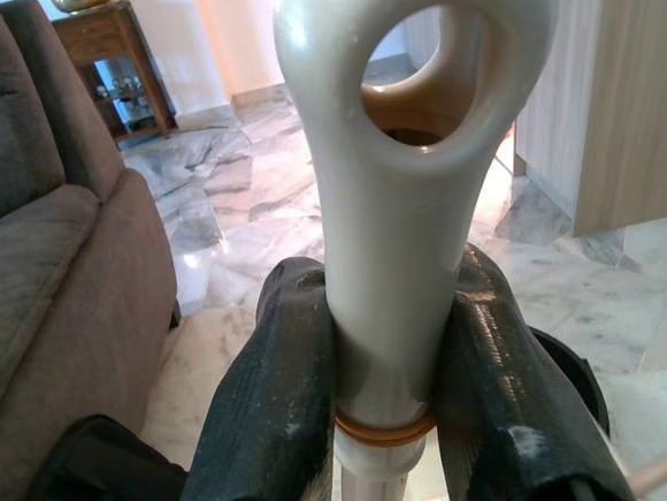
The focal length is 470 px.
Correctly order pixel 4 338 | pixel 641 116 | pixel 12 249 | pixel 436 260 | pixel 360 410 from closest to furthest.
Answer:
pixel 436 260 → pixel 360 410 → pixel 4 338 → pixel 12 249 → pixel 641 116

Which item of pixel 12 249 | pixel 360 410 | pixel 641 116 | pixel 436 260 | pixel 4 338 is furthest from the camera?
pixel 641 116

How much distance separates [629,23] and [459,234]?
1179 mm

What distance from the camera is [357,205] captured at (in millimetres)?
64

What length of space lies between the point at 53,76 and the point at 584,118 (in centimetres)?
117.3

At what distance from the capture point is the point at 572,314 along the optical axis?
1.081 metres

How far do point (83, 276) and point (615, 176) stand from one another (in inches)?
49.02

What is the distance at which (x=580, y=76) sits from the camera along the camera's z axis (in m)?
1.110

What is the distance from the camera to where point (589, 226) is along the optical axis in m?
1.275

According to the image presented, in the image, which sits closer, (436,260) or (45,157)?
(436,260)

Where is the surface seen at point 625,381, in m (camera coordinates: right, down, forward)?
(0.580, 0.261, 0.916)

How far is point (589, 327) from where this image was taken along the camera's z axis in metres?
1.040

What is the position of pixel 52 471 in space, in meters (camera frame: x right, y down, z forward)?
(-0.360, 0.283, 0.605)

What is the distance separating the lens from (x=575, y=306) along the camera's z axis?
3.602ft

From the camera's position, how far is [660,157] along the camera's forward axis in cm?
116.8

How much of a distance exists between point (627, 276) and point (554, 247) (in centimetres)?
19.9

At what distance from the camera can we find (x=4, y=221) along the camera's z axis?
0.840 meters

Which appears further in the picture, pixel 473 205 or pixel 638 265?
pixel 638 265

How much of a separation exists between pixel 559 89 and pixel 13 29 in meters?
1.232

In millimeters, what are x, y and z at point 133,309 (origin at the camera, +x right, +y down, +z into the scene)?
(-405, 119, 958)

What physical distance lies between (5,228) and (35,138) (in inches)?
6.97

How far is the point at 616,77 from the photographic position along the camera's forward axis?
1036 millimetres

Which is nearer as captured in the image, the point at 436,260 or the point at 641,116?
the point at 436,260
